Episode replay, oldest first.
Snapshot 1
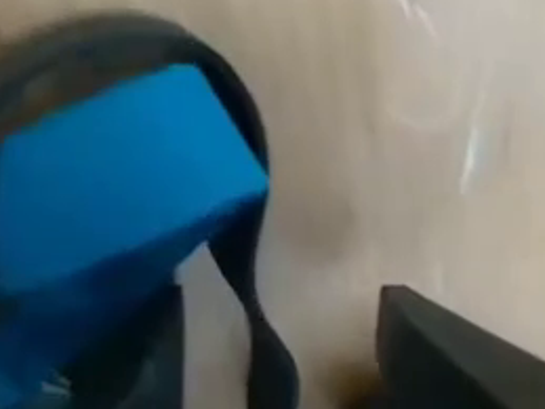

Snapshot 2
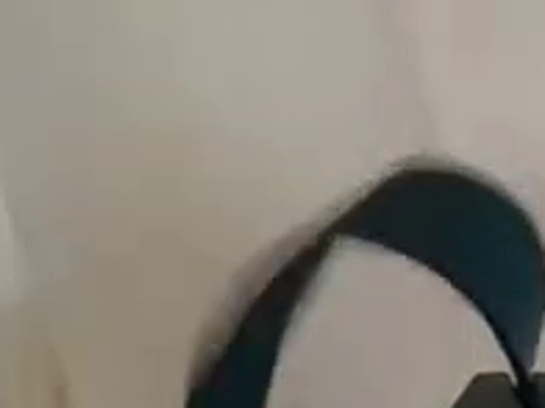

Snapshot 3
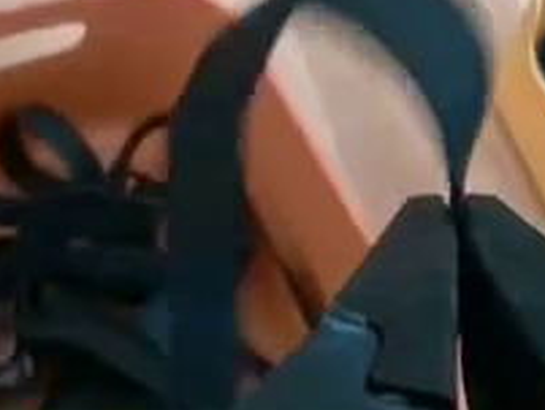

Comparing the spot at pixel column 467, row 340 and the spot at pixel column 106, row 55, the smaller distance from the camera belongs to the spot at pixel column 467, row 340.
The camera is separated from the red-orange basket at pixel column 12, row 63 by 0.32 m.
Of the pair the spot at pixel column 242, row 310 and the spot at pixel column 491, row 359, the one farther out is the spot at pixel column 242, row 310.
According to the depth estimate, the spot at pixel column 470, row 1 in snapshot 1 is 0.10 m from the camera.
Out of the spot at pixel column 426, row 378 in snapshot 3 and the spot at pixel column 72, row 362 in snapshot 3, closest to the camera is the spot at pixel column 426, row 378 in snapshot 3.
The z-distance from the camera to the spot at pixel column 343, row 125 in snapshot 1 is 0.10 m.
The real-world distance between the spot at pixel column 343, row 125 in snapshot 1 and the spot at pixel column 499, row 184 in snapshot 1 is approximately 0.03 m.
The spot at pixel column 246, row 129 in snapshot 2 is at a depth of 0.21 m.
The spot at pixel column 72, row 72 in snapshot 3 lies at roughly 0.33 m from the camera.
